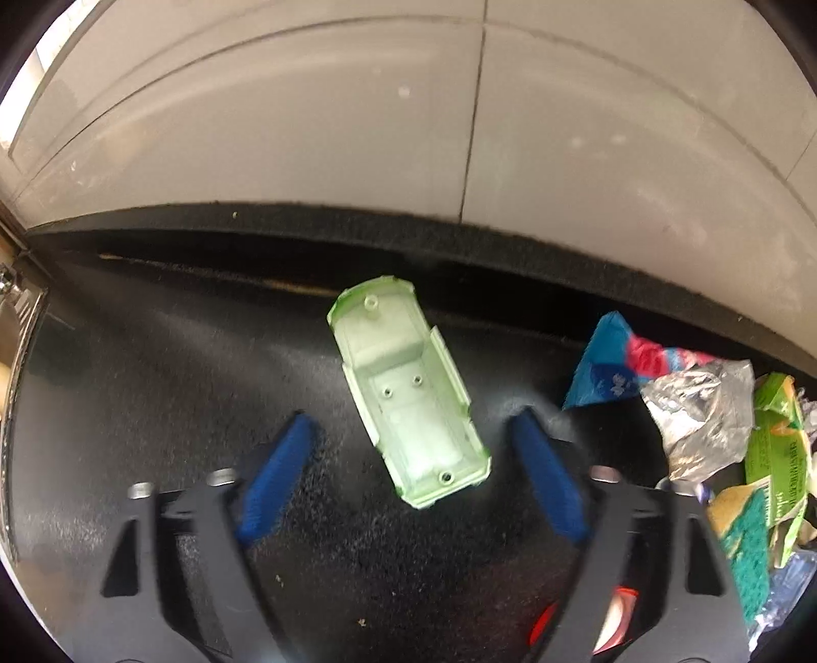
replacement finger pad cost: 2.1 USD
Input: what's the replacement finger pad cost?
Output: 2.1 USD
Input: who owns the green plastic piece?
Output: Can't tell who owns it from a photo.
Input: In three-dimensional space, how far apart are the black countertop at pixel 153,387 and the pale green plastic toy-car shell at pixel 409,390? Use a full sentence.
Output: The Euclidean distance from the black countertop at pixel 153,387 to the pale green plastic toy-car shell at pixel 409,390 measures 14.4 cm.
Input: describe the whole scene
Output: A gripper with blue-tipped fingers is over a black countertop, with a pale green plastic shell between the fingers. Crumpled wrappers and a green scouring pad are piled on the right, and a red and white item is partly hidden near the bottom. Light-coloured tiles cover the wall behind.
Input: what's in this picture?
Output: A pale green hollow plastic piece, like a toy car body, sits on a black surface between two gripper fingers, with crumpled wrappers off to the right.
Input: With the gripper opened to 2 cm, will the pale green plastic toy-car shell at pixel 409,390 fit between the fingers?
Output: No.
